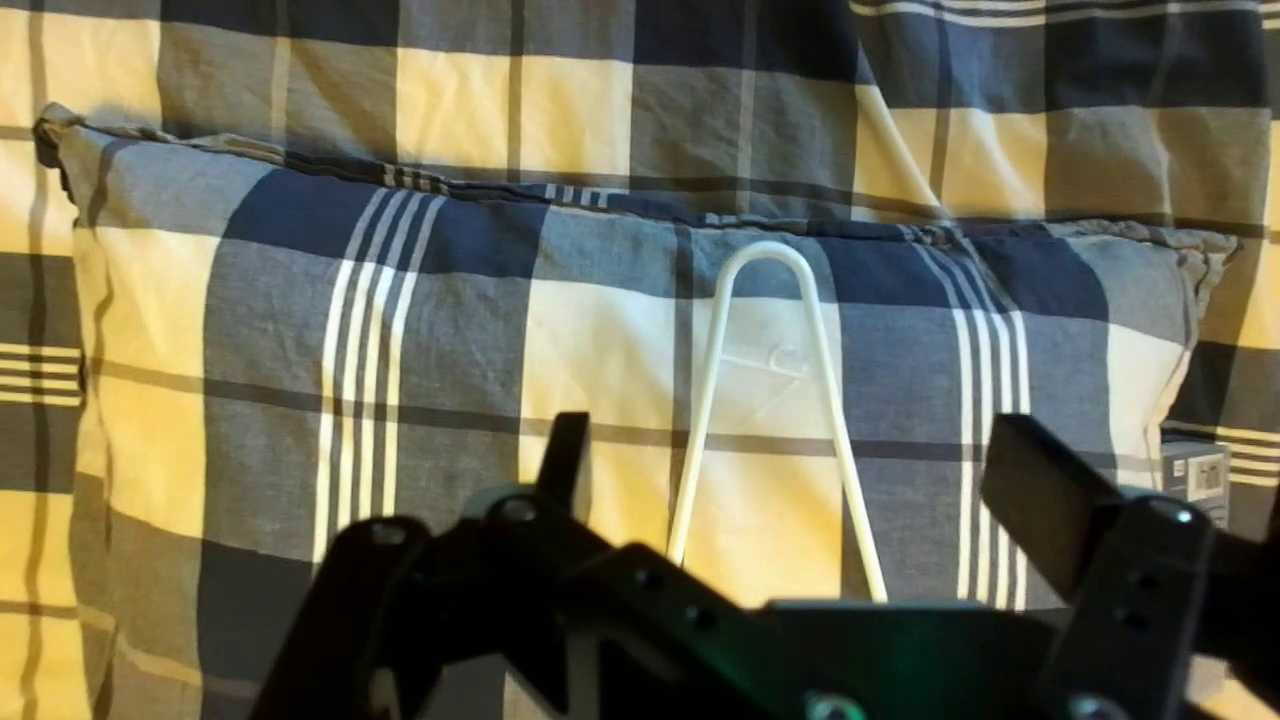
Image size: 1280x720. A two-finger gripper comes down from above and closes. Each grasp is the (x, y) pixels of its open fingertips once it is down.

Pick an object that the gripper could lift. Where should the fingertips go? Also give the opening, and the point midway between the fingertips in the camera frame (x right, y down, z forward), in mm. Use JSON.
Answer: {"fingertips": [[813, 472], [873, 457]], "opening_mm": 29, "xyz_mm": [92, 48, 341]}

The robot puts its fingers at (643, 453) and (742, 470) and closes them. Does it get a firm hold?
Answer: Yes

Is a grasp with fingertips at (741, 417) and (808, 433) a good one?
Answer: No

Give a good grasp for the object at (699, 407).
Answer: [[661, 450], [726, 463]]

